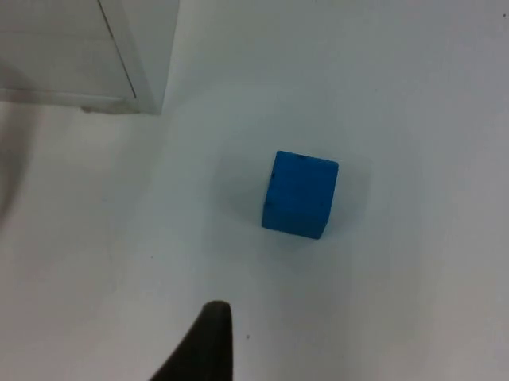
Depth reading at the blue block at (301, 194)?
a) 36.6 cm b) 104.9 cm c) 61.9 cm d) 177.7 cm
a
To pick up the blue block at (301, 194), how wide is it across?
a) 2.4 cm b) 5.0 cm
b
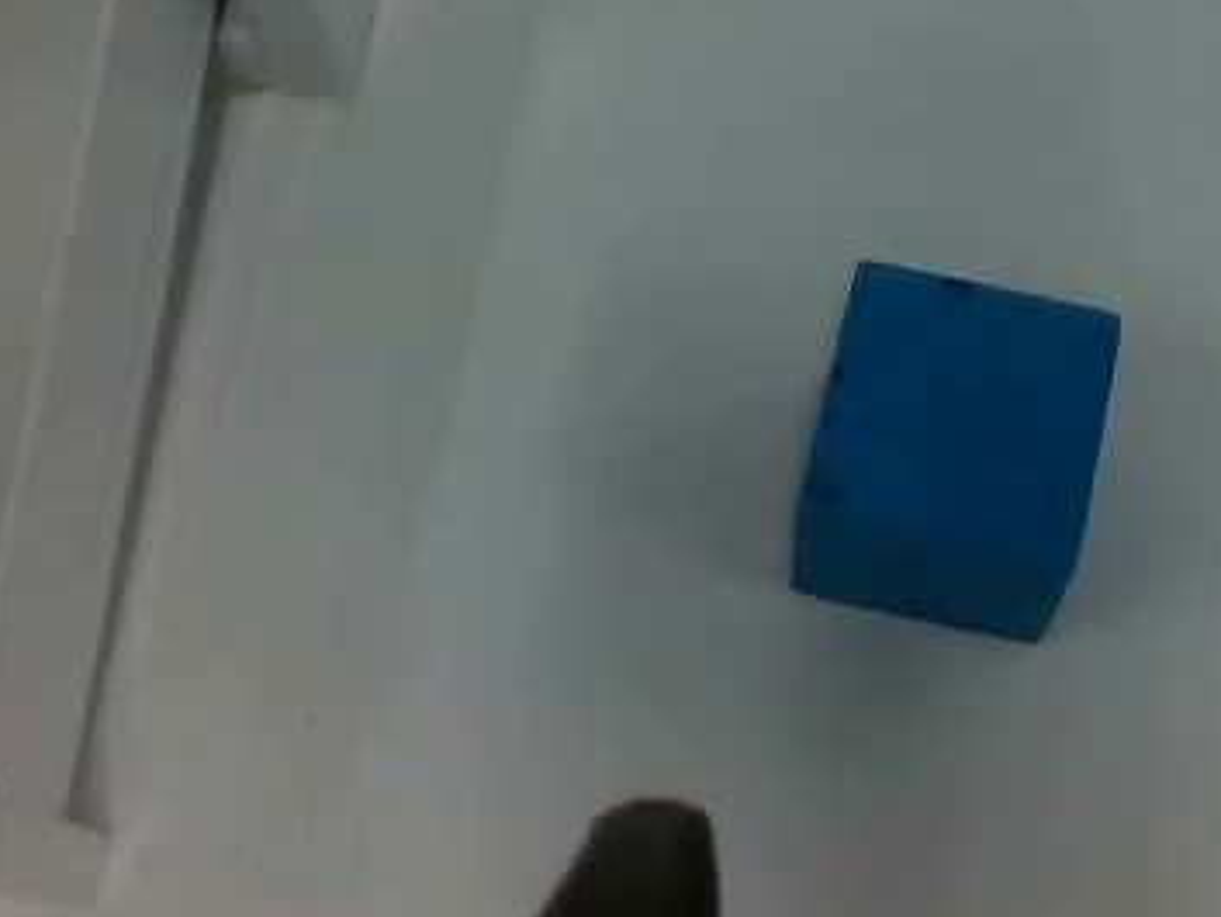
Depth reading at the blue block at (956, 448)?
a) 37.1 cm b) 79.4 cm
a
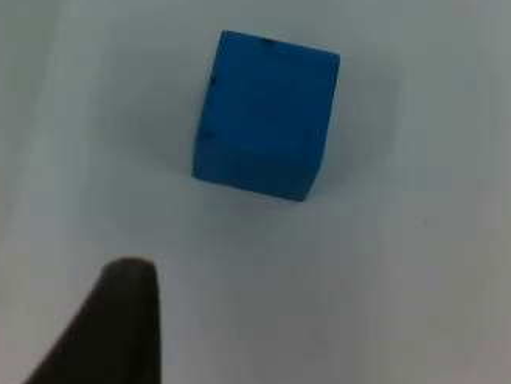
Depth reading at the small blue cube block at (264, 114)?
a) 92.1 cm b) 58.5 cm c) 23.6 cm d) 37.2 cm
d
